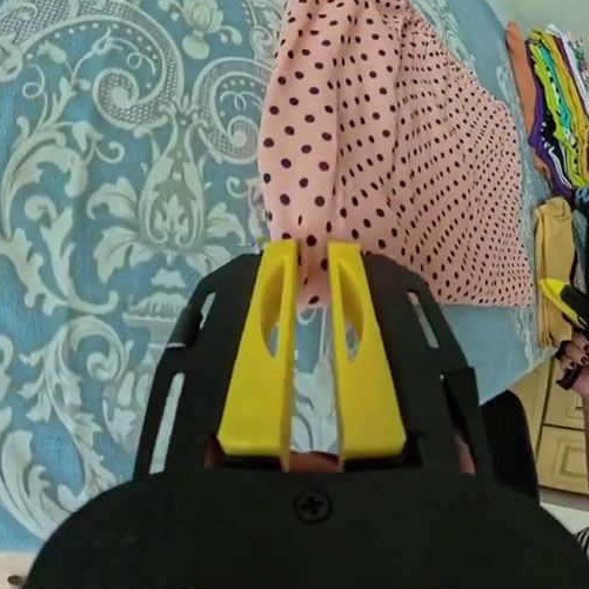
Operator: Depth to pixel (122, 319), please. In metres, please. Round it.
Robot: 0.17
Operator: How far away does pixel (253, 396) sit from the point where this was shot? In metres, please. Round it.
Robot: 0.07
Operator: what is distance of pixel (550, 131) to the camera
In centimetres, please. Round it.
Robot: 66
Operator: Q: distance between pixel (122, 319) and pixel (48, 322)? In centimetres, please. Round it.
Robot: 4
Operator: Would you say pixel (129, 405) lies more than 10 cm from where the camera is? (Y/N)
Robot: Y
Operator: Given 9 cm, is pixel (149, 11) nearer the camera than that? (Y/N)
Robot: N
